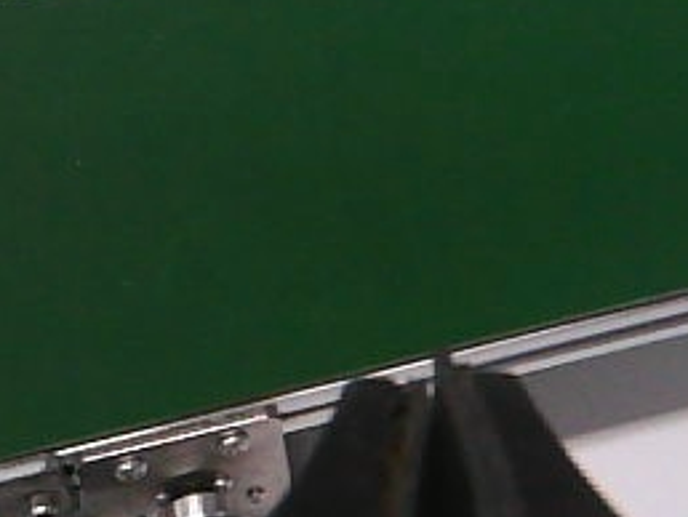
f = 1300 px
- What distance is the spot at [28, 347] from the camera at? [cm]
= 33.1
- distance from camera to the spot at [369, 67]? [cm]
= 37.2
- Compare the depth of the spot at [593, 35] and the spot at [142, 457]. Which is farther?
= spot at [593, 35]
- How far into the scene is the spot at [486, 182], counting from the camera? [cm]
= 34.9
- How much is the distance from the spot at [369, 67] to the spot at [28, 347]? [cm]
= 12.1
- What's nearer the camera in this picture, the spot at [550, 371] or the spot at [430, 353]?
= spot at [430, 353]
